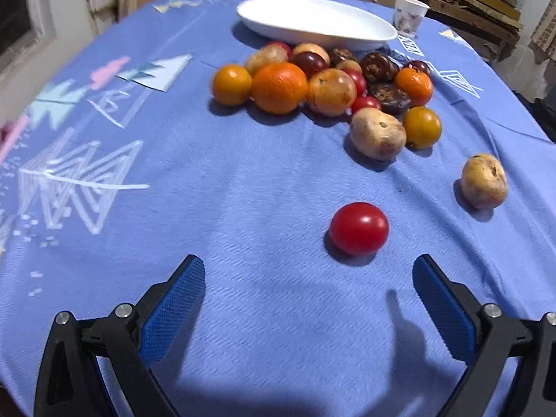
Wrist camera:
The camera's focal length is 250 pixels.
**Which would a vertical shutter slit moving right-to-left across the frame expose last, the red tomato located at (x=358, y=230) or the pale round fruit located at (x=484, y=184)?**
The red tomato

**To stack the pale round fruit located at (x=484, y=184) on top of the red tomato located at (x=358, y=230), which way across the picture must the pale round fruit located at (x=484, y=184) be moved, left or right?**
Left

